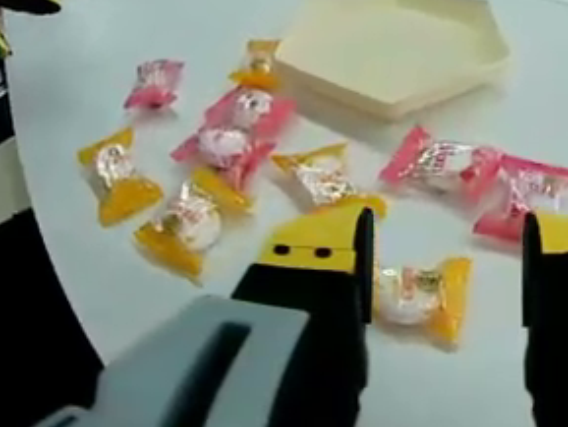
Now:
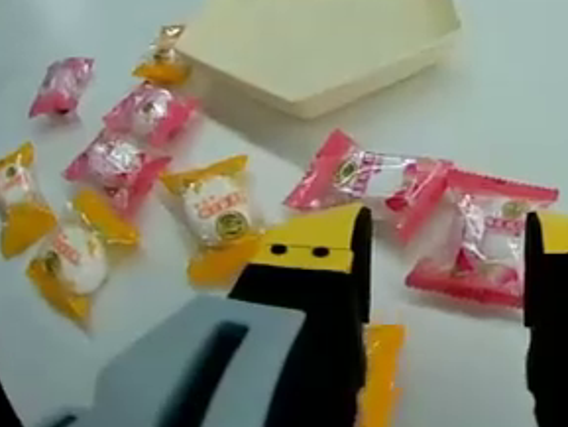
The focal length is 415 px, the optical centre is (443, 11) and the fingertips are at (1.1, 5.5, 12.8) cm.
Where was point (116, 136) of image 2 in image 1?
[221, 126]
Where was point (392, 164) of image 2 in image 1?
[463, 149]
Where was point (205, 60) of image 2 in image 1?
[304, 69]
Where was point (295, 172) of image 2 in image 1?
[382, 156]
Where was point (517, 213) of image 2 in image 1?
[553, 185]
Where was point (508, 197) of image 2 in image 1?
[545, 174]
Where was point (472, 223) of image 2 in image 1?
[521, 188]
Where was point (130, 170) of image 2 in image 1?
[243, 152]
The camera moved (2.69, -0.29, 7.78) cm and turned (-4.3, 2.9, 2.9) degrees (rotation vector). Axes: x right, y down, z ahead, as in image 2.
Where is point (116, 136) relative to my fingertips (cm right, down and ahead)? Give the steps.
Same point in image 1: (221, 126)
Lens distortion: too large to triangulate
Depth by eye ≈ 18.0 cm
Right of the camera ≈ -19.3 cm
Down from the camera ≈ 7.4 cm
From the fingertips = (right, down, depth) − fingertips = (-19.3, 7.4, 18.0) − (1.1, 5.5, 12.8) = (-20.4, 1.9, 5.2) cm
Between the fingers? no
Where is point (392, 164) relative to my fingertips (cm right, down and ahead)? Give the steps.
Same point in image 1: (463, 149)
Lens distortion: too large to triangulate
Depth by eye ≈ 18.0 cm
Right of the camera ≈ -2.3 cm
Down from the camera ≈ 7.0 cm
From the fingertips = (right, down, depth) − fingertips = (-2.3, 7.0, 18.0) − (1.1, 5.5, 12.8) = (-3.4, 1.5, 5.2) cm
Between the fingers? no
